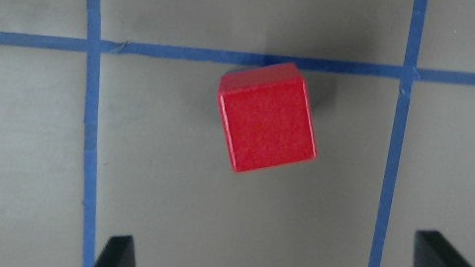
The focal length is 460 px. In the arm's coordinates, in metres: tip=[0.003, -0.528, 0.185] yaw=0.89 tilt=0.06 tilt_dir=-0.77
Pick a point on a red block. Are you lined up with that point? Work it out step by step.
Red block: at (262, 102)
Where the gripper would land: (259, 150)
Gap right in the image ≈ 0.002 m
Gap up in the image ≈ 0.028 m
Image right, in the arm's axes = (cos(yaw), sin(yaw)) = (cos(0.89), sin(0.89)) = (0.629, 0.777)
Image up, in the arm's axes = (-sin(yaw), cos(yaw)) = (-0.777, 0.629)
Move = gap right · image right + gap up · image up = 0.002 · (0.629, 0.777) + 0.028 · (-0.777, 0.629) = (-0.020, 0.019) m
Target = tip + move = (0.003, -0.528) + (-0.020, 0.019) = (-0.017, -0.509) m
Distance to move = √((-0.020)² + 0.019²) = 0.028 m
Lined up (within 0.02 m)? 0.028 ≥ 0.02, so no
